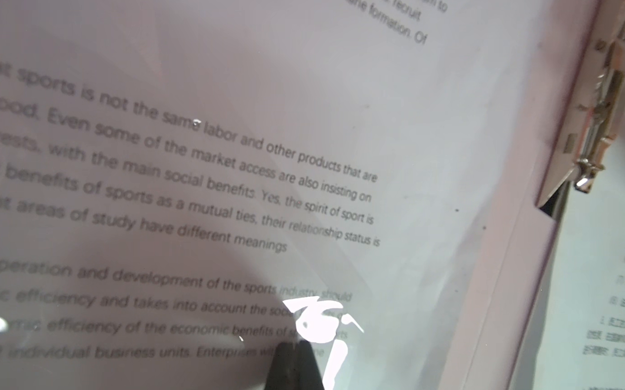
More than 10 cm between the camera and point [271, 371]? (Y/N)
N.
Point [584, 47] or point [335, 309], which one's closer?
Point [335, 309].
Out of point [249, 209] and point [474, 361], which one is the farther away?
Point [474, 361].
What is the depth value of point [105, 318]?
7.3 cm.
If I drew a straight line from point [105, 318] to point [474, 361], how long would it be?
14.3 cm.
